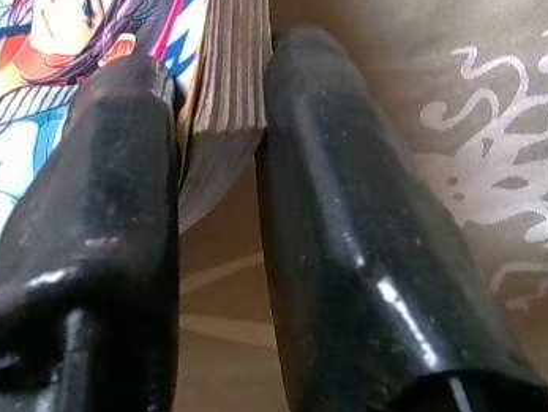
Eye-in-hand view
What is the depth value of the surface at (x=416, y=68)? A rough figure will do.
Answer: Around 139 millimetres.
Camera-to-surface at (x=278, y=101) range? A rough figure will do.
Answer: Around 77 millimetres.
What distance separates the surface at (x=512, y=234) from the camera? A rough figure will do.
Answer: Around 137 millimetres.
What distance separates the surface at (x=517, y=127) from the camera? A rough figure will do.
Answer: Around 136 millimetres.
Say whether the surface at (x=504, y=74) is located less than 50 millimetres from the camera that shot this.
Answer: No.
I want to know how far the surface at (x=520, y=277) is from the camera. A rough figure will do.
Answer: Around 139 millimetres.
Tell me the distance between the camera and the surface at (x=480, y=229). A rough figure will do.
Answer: Around 137 millimetres.
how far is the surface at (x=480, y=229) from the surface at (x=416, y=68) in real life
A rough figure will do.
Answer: Around 36 millimetres.
